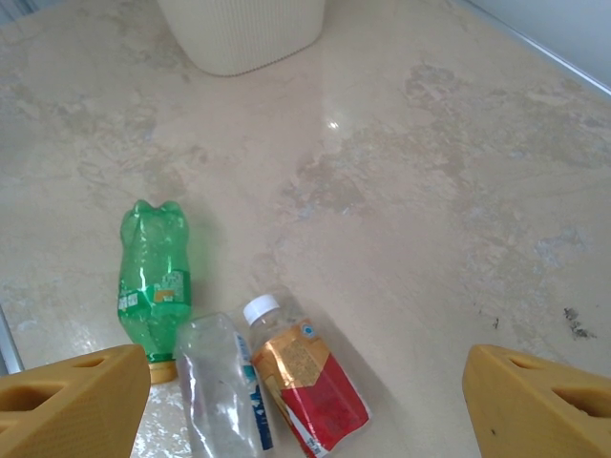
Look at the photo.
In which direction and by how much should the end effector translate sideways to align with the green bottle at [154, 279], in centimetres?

Left: 13.1 cm.

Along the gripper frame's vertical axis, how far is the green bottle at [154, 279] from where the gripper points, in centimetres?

Down: 11.2 cm.

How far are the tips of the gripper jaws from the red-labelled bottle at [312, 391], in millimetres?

200 mm.

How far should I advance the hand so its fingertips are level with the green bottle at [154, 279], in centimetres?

19.6 cm.

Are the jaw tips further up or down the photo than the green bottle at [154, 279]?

Down.

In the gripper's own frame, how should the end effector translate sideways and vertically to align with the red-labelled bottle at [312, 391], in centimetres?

Right: 0.5 cm and down: 15.8 cm.

